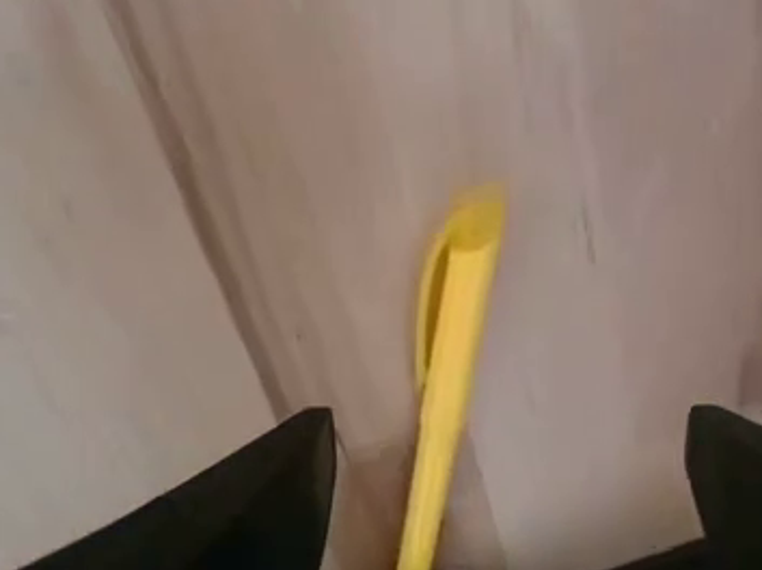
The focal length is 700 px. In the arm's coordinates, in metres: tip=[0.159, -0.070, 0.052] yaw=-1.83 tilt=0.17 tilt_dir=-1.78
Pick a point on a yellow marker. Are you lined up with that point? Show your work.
Yellow marker: pixel (460, 262)
Going straight down, the gripper lands at: (452, 309)
Offset right in the image ≈ 0.002 m
Offset up in the image ≈ 0.012 m
Image right, in the arm's axes = (cos(yaw), sin(yaw)) = (cos(-1.83), sin(-1.83)) = (-0.256, -0.967)
Image up, in the arm's axes = (-sin(yaw), cos(yaw)) = (0.967, -0.256)
Move = offset right × image right + offset up × image up = 0.002 × (-0.256, -0.967) + 0.012 × (0.967, -0.256) = (0.011, -0.005) m
Goal = tip + move = (0.159, -0.070) + (0.011, -0.005) = (0.170, -0.075) m
Distance to move = √(0.011² + (-0.005)²) = 0.012 m
Lined up (within 0.02 m)? 0.012 < 0.02, so yes
